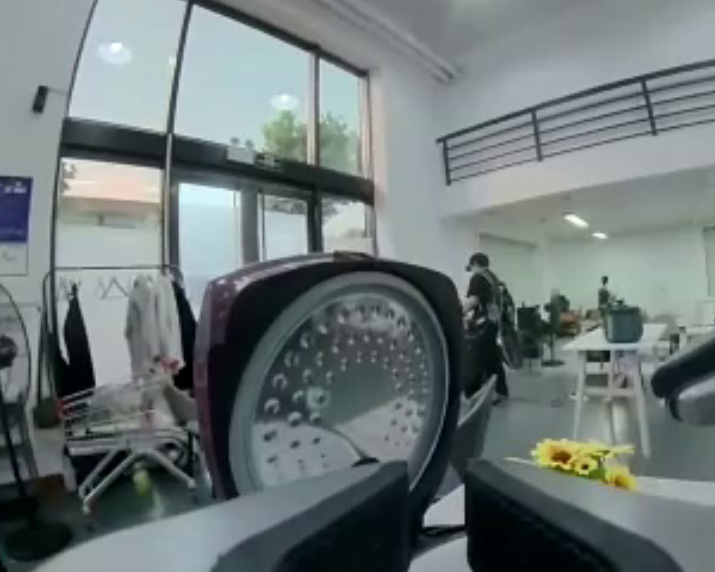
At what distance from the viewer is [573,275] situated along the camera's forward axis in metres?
5.796

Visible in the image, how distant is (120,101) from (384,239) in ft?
10.648

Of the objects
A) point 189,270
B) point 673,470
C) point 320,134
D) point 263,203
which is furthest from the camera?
point 320,134

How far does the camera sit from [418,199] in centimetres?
496.7

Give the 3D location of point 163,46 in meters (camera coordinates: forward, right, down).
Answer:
(3.015, -1.964, -2.271)

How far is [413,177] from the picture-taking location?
4.939m

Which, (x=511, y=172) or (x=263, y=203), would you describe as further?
(x=511, y=172)

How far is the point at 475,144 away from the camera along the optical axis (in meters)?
4.993

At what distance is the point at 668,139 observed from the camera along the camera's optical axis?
2.997 meters

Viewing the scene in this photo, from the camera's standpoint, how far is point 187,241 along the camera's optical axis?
3218mm

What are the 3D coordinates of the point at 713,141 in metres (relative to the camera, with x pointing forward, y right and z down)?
(2.613, 3.856, -1.670)

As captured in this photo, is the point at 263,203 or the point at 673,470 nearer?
the point at 673,470

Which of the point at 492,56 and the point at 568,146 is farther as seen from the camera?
the point at 492,56

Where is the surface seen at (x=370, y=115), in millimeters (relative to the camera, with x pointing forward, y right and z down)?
(4780, 123, -2385)

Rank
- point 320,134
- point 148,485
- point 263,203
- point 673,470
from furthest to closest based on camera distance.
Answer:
point 320,134, point 263,203, point 148,485, point 673,470

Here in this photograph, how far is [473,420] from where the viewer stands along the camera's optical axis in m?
1.149

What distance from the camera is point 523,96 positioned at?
14.354 ft

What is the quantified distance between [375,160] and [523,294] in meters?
3.531

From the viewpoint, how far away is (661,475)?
1498 mm

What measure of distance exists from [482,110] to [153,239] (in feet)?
15.211

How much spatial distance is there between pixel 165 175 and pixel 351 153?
2.454 m

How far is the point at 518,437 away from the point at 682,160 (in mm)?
3594

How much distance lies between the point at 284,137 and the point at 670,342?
182.33 inches
